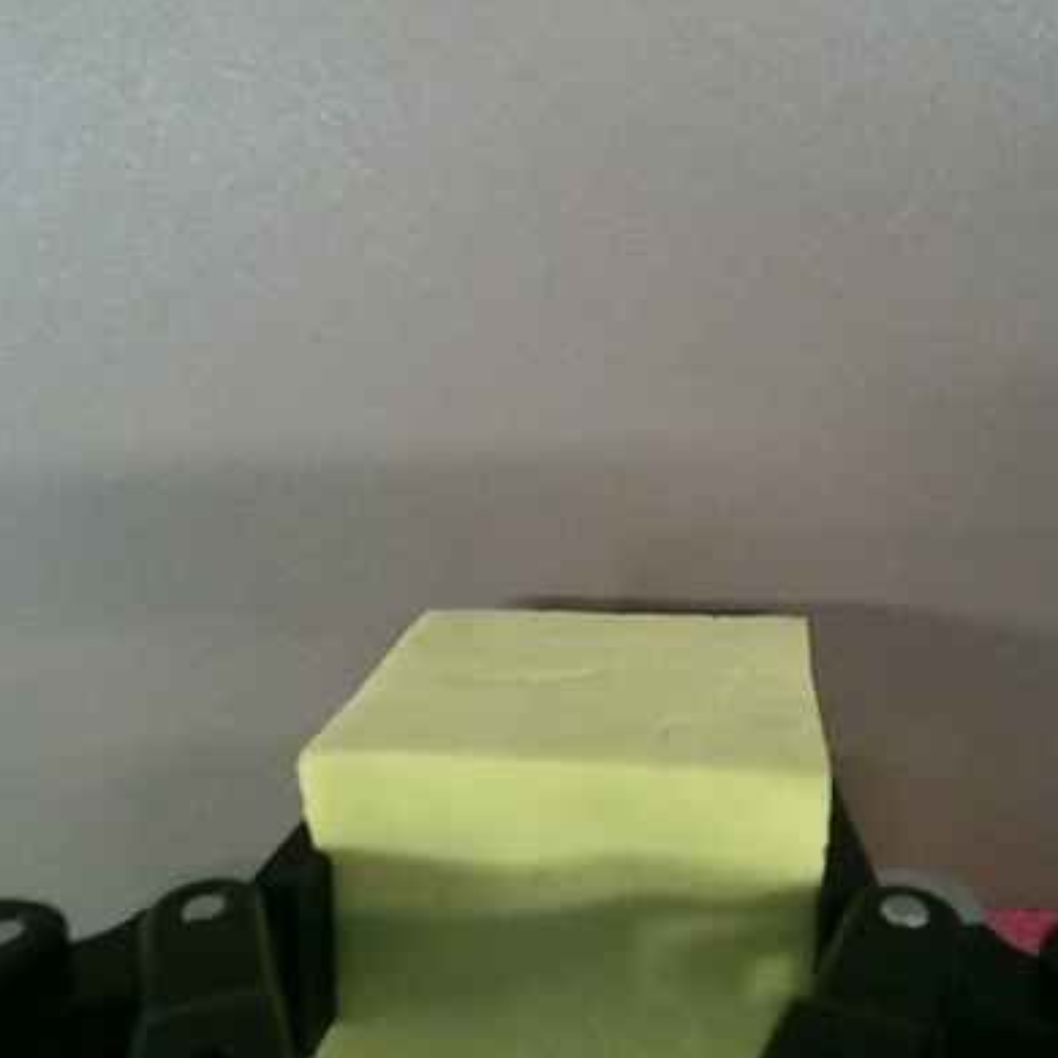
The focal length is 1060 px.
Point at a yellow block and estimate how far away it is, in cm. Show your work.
Pixel: (572, 809)
Edges: (322, 847), (822, 847)
Size in pixels = 822 - 322 = 500 px
Actual size ~ 6.0 cm
Distance from the camera = focal length * actual size / size in pixels = 1060 * 6.0 / 500 = 12.7 cm
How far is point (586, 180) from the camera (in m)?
0.179
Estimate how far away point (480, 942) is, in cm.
12.0
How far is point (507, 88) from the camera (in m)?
0.177
